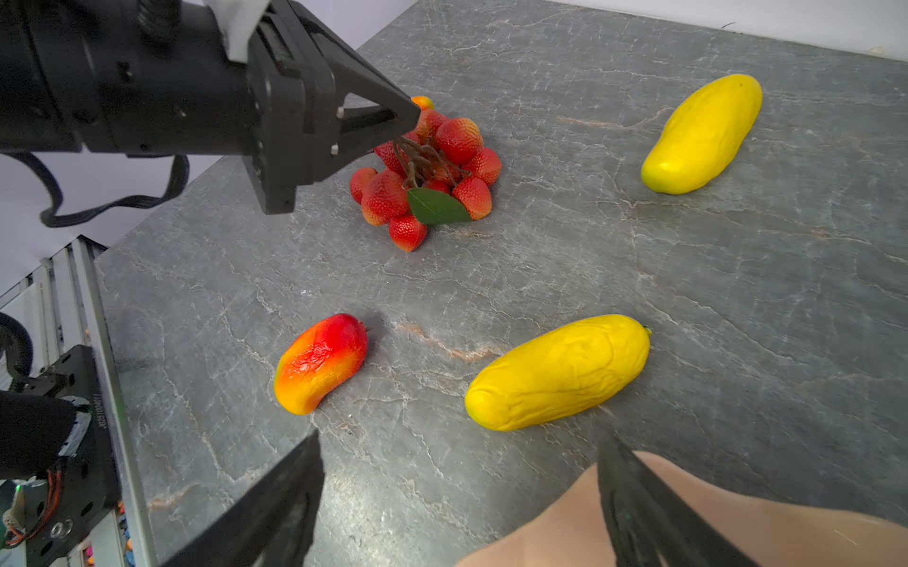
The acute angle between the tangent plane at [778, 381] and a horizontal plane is 0 deg.
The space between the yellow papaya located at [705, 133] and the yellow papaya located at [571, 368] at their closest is 11.7 centimeters.
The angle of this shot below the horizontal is 59 deg.
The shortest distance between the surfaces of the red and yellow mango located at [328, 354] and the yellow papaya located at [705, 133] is 25.3 centimeters.
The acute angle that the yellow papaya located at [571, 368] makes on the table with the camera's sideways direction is 18 deg.
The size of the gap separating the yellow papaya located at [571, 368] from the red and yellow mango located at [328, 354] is 9.5 centimeters.
